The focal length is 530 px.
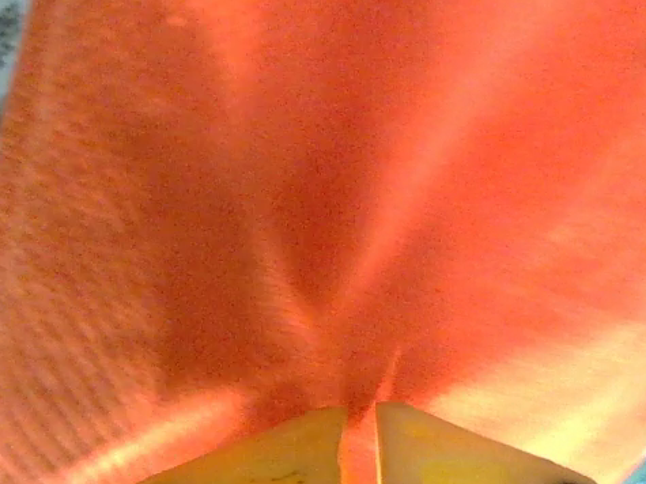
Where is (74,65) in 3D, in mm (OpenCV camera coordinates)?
(-28, -20, 61)

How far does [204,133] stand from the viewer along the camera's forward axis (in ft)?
0.232

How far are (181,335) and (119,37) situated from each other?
0.139 ft

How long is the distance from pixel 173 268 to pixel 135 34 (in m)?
0.031

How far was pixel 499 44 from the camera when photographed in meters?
0.087

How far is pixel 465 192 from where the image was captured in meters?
0.100

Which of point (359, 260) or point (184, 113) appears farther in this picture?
point (359, 260)

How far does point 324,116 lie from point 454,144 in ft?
0.089

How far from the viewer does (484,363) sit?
0.414 feet

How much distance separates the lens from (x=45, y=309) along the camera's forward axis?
0.071 metres

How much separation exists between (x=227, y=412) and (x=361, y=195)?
4.3 centimetres

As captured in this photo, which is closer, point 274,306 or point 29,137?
point 29,137

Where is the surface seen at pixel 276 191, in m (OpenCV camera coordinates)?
(-0.007, -0.008, 0.079)

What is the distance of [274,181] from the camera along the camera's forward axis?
0.078 meters

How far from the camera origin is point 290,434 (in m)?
0.079

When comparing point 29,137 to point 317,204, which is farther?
point 317,204

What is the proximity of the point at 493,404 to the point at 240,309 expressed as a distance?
8.6 cm

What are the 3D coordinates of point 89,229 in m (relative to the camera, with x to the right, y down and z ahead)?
(-0.030, -0.002, 0.069)

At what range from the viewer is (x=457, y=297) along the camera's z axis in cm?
11.1

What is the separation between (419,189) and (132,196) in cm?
4.6

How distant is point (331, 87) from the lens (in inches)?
3.00
